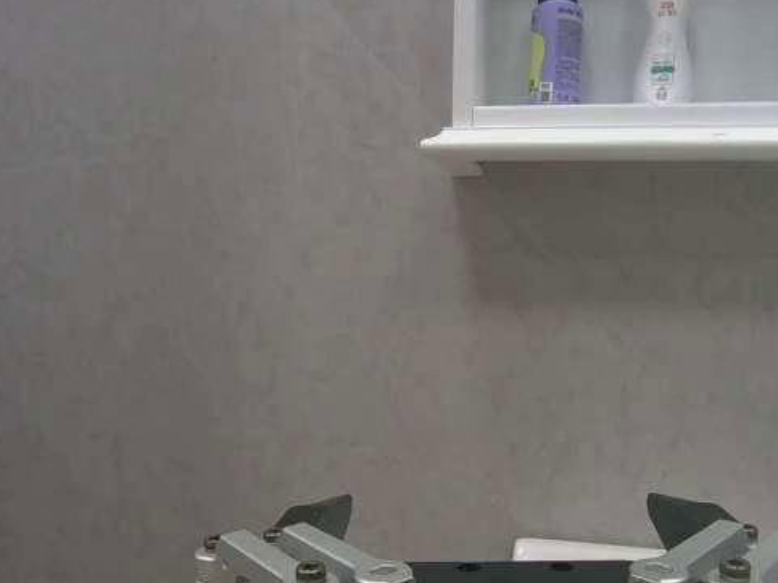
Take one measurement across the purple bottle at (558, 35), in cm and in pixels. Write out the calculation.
Real size ≈ 4.2 cm
Endpoints: (531, 34), (581, 36)
Size in the image = √((581 - 531)² + (36 - 34)²) = 50 px
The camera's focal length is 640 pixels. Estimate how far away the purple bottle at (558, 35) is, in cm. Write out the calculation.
Depth = focal length · real size / size in the image = 640 · 4.2 / 50 = 53.8 cm
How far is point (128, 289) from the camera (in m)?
0.706
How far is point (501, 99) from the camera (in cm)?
60.0
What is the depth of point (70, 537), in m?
0.769
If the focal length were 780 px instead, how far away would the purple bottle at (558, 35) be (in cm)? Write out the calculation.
Depth = focal length · real size / size in the image = 780 · 4.2 / 50 = 65.5 cm
